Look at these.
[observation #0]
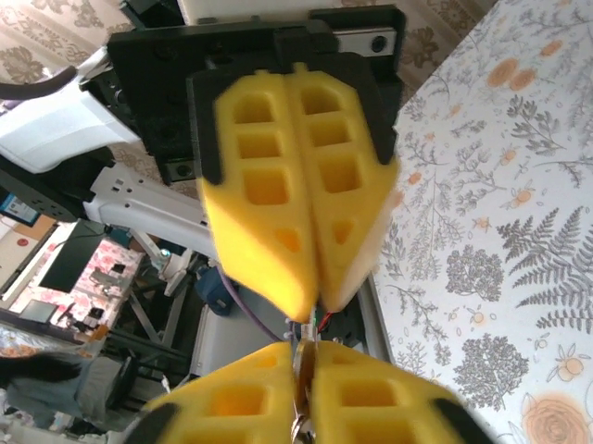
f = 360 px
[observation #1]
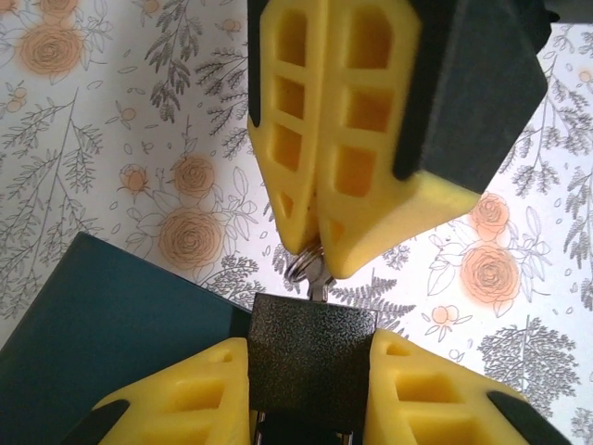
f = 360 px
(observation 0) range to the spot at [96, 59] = 0.27m
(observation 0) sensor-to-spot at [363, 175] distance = 0.09m
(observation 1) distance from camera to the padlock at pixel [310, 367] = 0.08m
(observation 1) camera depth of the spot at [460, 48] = 0.05m
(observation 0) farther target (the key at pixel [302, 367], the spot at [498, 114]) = the spot at [498, 114]
